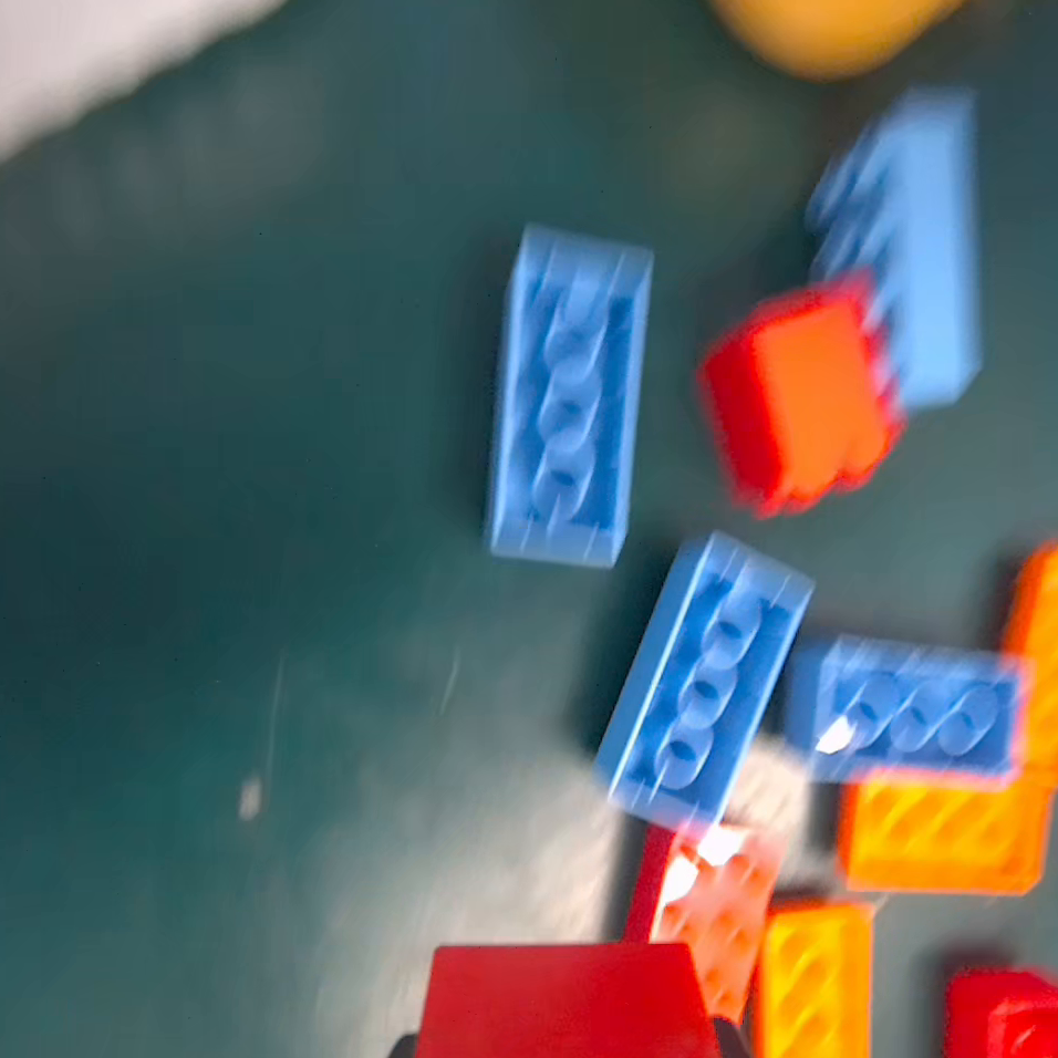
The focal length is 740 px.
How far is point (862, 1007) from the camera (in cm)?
22.6
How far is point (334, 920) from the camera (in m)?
0.199
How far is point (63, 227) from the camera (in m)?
0.173
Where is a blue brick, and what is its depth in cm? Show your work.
Location: (576, 294)
Endpoints: (500, 390), (636, 403)
Size in pixels = √((636 − 500)² + (403 − 390)²) = 137 px
Physical size ≈ 3.4 cm
Depth = focal length × physical size ÷ size in pixels = 740 × 3.4 ÷ 137 = 18.4 cm
